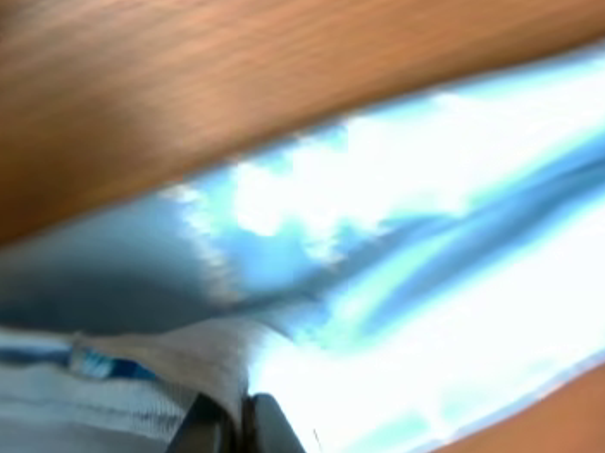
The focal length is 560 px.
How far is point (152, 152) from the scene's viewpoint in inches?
6.41

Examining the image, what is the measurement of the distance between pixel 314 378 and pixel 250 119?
0.11 m

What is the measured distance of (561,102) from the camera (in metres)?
0.22

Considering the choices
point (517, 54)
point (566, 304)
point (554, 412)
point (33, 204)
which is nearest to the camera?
point (33, 204)

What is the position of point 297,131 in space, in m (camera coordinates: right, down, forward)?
(-0.002, -0.031, 0.182)

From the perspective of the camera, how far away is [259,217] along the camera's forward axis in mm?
188

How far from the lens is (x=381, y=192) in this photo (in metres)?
0.20

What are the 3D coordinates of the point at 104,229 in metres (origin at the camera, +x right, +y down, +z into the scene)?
(-0.061, 0.001, 0.167)

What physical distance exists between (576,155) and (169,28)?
17.2cm

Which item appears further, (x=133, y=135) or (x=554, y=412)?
(x=554, y=412)

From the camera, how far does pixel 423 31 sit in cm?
18.6

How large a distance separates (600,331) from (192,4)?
28.1cm

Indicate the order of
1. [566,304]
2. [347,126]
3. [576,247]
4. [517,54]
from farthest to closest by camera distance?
[566,304] > [576,247] > [517,54] > [347,126]

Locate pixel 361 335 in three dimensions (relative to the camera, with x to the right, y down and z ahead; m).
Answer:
(0.022, 0.041, 0.219)

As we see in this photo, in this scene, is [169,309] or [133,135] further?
[169,309]

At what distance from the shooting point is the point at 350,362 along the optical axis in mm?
223

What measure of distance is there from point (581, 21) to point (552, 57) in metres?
0.02

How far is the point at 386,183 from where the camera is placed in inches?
8.01

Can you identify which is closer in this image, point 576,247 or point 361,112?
point 361,112

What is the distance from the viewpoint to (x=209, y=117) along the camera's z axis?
0.546 feet

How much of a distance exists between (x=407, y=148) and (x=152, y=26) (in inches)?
3.84

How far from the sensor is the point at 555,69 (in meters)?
0.22

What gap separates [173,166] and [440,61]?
0.10 meters
